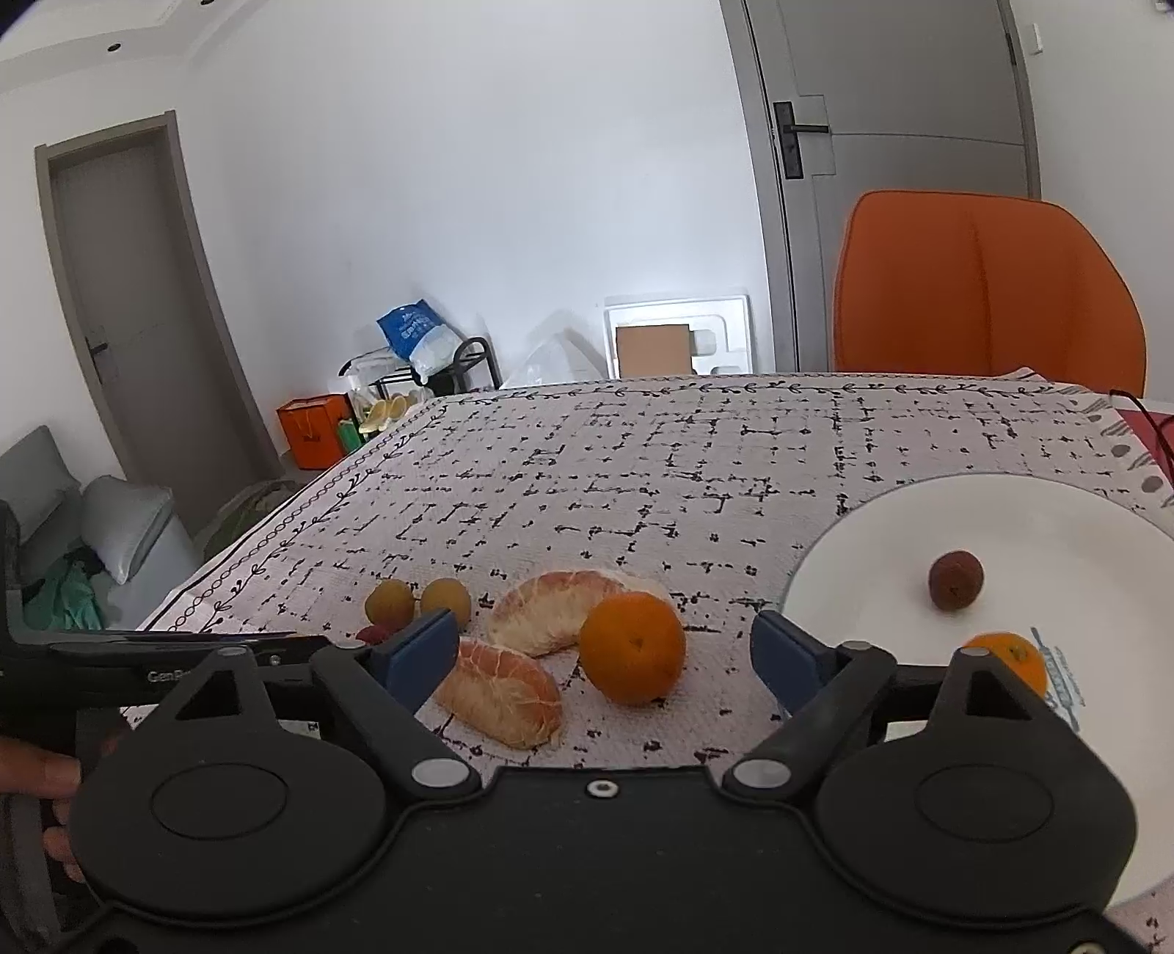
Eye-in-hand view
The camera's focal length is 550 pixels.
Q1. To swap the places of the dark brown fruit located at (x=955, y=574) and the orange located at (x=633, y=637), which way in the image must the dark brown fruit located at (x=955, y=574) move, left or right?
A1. left

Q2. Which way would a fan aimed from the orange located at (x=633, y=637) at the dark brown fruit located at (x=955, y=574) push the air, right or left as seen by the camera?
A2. right

